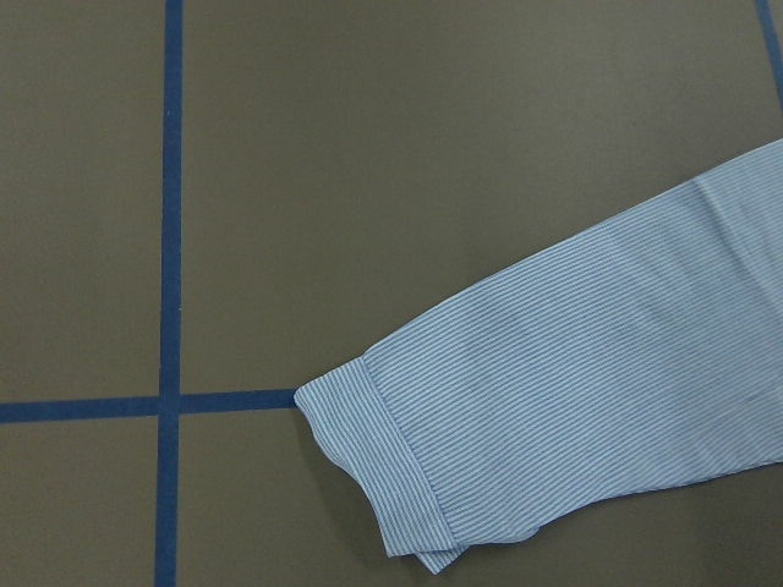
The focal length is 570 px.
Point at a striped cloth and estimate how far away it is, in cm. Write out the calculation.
Position in the image: (607, 367)
Opposite edges: (532, 256), (643, 490)
Apparent span = sqrt((643 - 532)**2 + (490 - 256)**2) = 259 px
Real span ~ 14.2 cm
Distance = focal length * real span / apparent span = 570 * 14.2 / 259 = 31.3 cm
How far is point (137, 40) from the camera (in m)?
0.327
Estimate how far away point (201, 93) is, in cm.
32.5
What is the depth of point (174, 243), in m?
0.305
